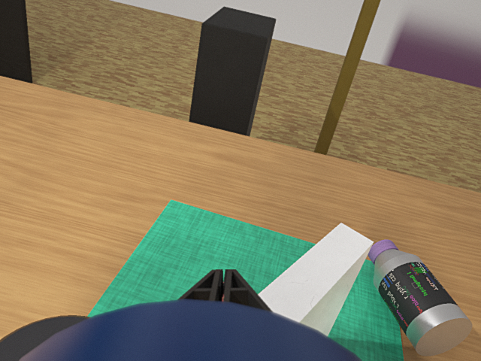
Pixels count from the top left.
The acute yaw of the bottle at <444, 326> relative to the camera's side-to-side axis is 77 degrees.
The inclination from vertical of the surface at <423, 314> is 38 degrees.
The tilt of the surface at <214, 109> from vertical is 0 degrees.
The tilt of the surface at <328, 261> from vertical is 90 degrees.
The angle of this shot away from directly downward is 58 degrees.
